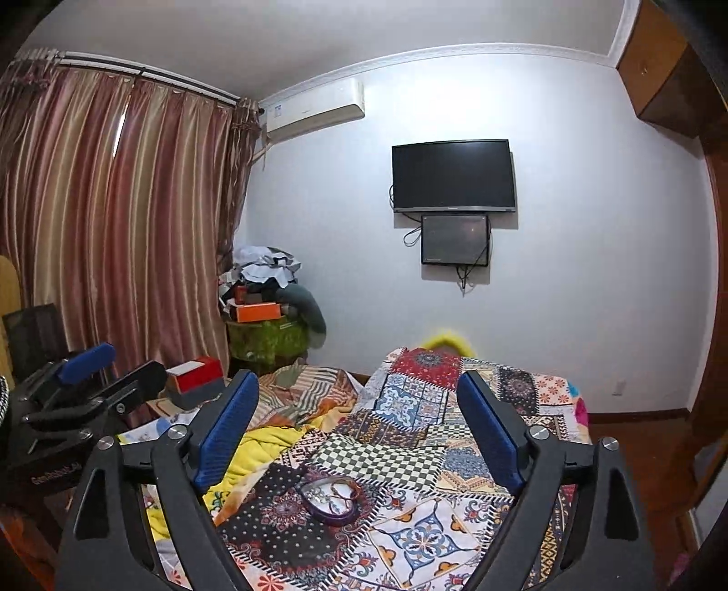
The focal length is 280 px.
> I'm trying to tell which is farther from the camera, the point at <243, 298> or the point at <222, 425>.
The point at <243, 298>
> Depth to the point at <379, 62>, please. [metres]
1.51 metres
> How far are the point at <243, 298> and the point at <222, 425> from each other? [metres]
1.80 metres
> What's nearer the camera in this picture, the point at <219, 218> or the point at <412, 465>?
The point at <412, 465>
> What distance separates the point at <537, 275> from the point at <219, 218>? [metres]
2.29 metres
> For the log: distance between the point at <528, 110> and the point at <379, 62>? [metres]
1.11 metres
